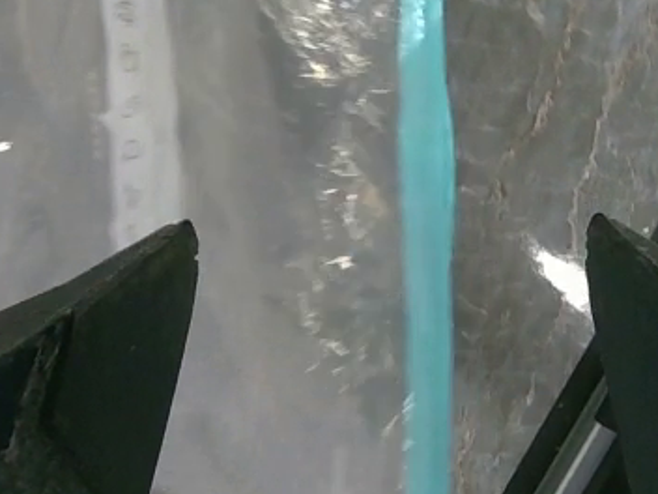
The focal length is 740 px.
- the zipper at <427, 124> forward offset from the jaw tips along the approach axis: 4.6 in
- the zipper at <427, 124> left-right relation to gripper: Right
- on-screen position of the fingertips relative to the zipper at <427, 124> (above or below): Below
